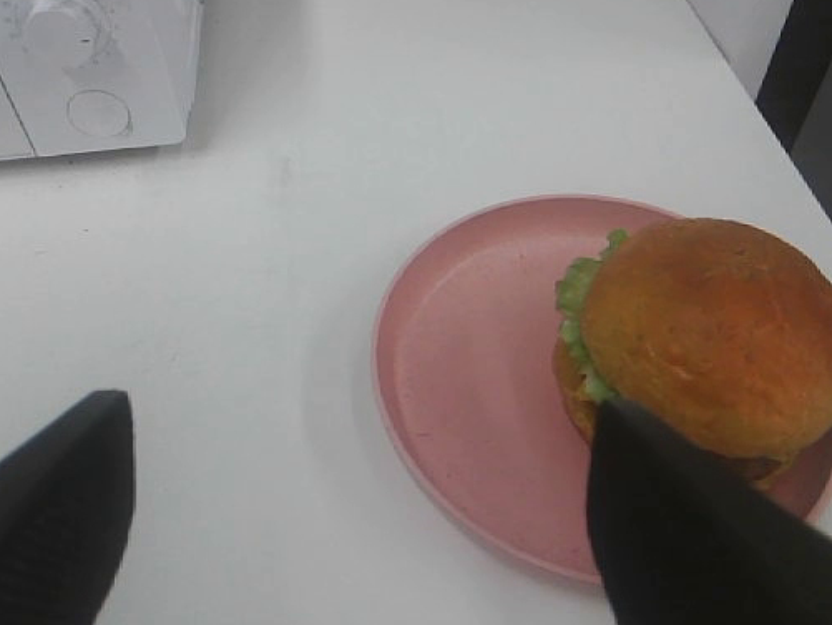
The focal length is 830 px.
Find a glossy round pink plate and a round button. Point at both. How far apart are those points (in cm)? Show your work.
Glossy round pink plate: at (479, 426), depth ~ 39.2 cm
Round button: at (98, 113), depth ~ 49.5 cm
Offset across the image ~ 26.7 cm
Depth offset = 49.5 - 39.2 = 10.3 cm
Distance = sqrt(offset across the image**2 + depth offset**2) = sqrt(26.7**2 + 10.3**2) = 28.6 cm
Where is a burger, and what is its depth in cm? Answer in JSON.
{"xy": [701, 318], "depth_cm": 32.1}
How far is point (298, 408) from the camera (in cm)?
40.8
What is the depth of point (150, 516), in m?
0.38
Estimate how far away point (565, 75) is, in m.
0.56
